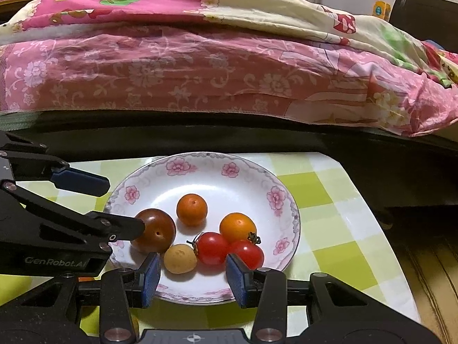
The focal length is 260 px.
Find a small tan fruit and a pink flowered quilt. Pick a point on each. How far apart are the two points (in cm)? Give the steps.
Small tan fruit: at (180, 259), depth: about 20.5 cm
Pink flowered quilt: at (194, 65), depth: about 28.6 cm
Gap across the image: about 21.0 cm
Depth gap = 28.6 - 20.5 = 8.1 cm
Total distance = sqrt(gap across the image^2 + depth gap^2) = sqrt(21.0^2 + 8.1^2) = 22.5 cm
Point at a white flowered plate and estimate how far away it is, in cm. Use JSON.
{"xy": [284, 201], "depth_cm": 24.4}
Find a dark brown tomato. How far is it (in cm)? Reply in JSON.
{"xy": [157, 231], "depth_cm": 20.9}
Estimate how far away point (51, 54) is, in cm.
27.8
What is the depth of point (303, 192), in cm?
29.1
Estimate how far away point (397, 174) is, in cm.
37.3
